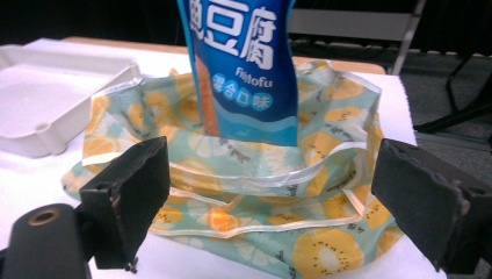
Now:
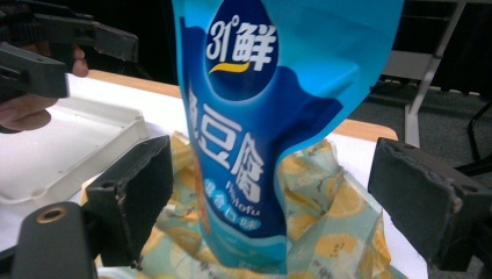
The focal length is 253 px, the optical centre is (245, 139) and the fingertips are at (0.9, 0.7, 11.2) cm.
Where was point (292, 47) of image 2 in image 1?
out of view
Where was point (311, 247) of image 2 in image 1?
[321, 118]
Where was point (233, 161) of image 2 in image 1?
[241, 45]
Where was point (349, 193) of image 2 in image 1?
[349, 84]
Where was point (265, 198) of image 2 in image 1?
[277, 61]
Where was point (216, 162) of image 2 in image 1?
[224, 52]
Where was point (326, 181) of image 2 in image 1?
[325, 90]
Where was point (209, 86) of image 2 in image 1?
out of view
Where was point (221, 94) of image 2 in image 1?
out of view
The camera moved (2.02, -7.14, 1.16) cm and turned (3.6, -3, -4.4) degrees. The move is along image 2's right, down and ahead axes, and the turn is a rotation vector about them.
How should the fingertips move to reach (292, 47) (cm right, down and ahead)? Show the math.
Same point in image 1: out of view, so can't triangulate
Depth by eye ~ 12.5 cm
Right of the camera = (x - centre x) * depth / focal length = (292 - 245) * 12.5 / 253 = 2.3 cm
Down from the camera = (y - centre y) * depth / focal length = (47 - 139) * 12.5 / 253 = -4.5 cm
From the fingertips = (right, down, depth) - fingertips = (2.3, -4.5, 12.5) - (0.9, 0.7, 11.2) = (1.4, -5.2, 1.3) cm
Is that point where the fingertips would close? no
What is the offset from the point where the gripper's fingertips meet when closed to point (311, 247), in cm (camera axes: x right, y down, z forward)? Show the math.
Same point in image 1: (321, 118)
Lens distortion: small
With the camera's turn undone = (321, 118) rotated by (-3.6, 3, 4.4) degrees = (336, 140)
Shift in y = 140 - 247 = -107 px
Pixels from centre = 140 - 139 = 1 px
Depth = (focal length * move down - pixels from centre * move ahead) / shift = (253 * (-7.14) - 1 * 1.16) / (-107) = (-1806.42 - 1.16) / (-107) = -1807.58 / (-107) = 16.9 cm
Right of the camera = (x - centre x) * depth / focal length = (311 - 245) * 16.9 / 253 = 4.4 cm
Down from the camera = (y - centre y) * depth / focal length = (247 - 139) * 16.9 / 253 = 7.2 cm
From the fingertips = (right, down, depth) - fingertips = (4.4, 7.2, 16.9) - (0.9, 0.7, 11.2) = (3.5, 6.5, 5.7) cm
Is that point where the fingertips would close? no
